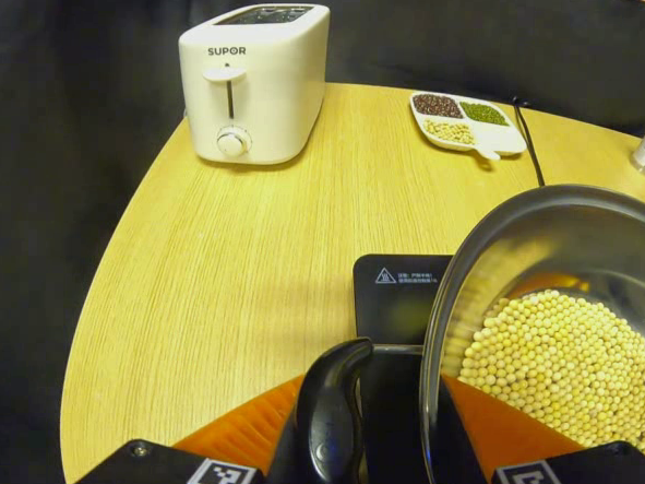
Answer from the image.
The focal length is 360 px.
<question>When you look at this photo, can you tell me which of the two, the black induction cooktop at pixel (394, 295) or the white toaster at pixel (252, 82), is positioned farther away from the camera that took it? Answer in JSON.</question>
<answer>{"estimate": "white toaster"}</answer>
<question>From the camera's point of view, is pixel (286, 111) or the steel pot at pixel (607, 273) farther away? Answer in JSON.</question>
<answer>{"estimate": "pixel (286, 111)"}</answer>
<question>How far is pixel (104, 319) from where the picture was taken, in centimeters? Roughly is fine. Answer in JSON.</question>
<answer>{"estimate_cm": 24}</answer>
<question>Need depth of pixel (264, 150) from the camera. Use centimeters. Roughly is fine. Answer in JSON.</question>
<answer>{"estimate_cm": 33}</answer>
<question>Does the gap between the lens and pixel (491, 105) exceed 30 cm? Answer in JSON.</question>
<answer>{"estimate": true}</answer>
